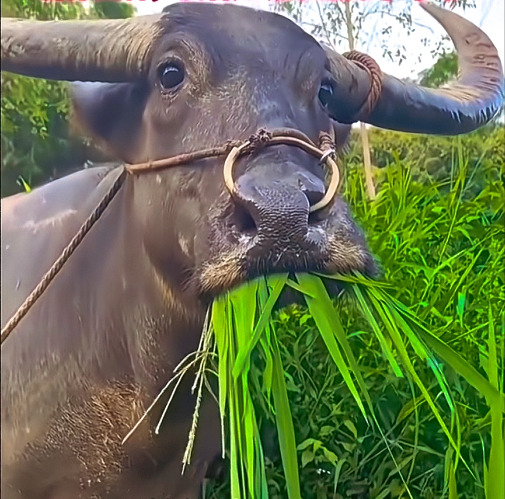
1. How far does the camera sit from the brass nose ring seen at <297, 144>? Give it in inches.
Approximately 58.1 inches.
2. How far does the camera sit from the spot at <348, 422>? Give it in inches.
Approximately 61.8 inches.
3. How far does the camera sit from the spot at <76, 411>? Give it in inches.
Approximately 60.3 inches.
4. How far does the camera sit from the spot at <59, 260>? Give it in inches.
Approximately 59.8 inches.
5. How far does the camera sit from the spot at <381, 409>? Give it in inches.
Approximately 62.6 inches.
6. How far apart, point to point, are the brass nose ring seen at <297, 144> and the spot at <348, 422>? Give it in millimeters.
Approximately 428 millimeters.
